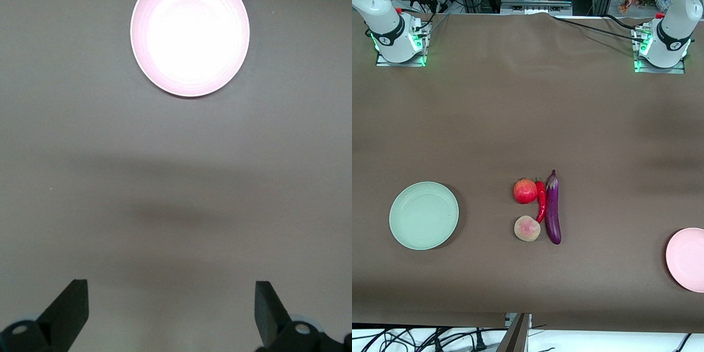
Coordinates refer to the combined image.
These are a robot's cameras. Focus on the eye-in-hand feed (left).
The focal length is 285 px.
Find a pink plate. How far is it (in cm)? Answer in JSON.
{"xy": [190, 44], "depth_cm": 48.8}
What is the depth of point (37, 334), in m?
0.100
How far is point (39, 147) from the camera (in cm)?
52.7
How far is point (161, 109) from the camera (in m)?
0.515
